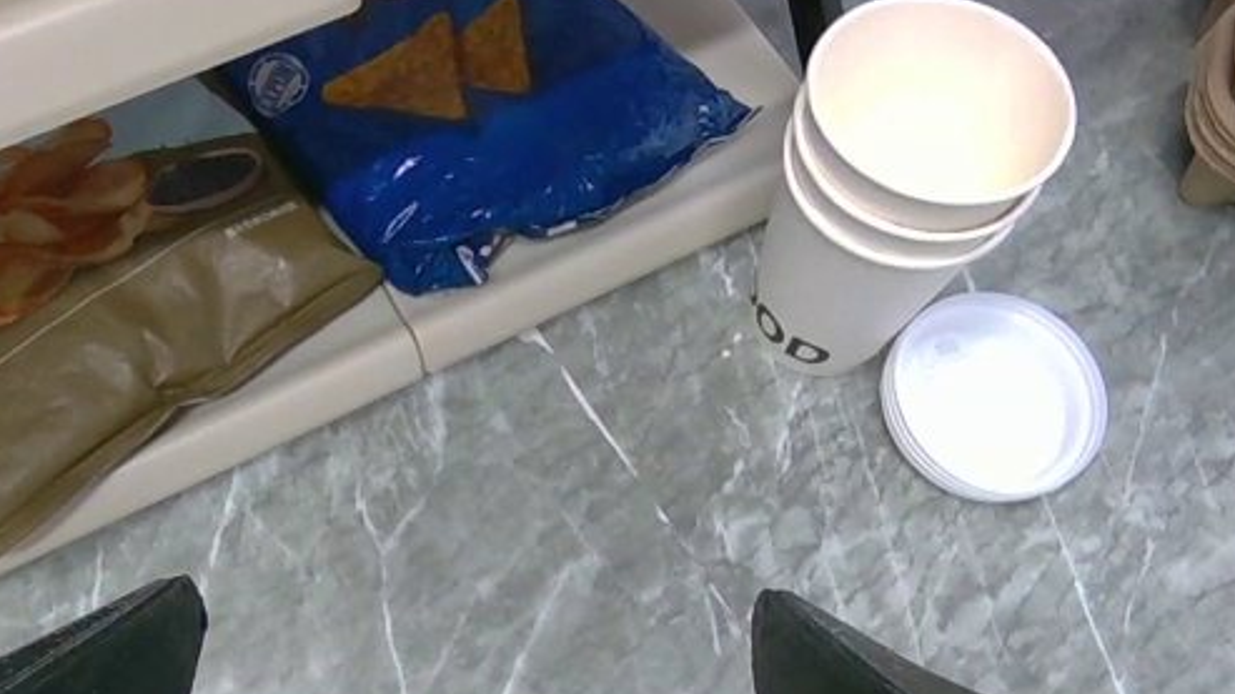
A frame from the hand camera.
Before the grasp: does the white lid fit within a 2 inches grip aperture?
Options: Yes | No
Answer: No
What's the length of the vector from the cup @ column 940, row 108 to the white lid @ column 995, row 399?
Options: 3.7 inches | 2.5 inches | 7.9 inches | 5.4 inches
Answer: 5.4 inches
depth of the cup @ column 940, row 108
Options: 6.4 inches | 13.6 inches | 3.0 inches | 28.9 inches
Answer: 13.6 inches
